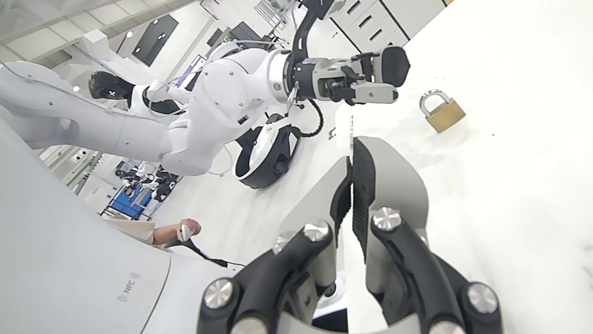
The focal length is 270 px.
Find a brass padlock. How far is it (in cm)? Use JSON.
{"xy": [447, 113], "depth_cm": 36.5}
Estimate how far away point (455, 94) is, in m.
0.402
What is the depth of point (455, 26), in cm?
50.7
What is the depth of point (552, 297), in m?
0.188
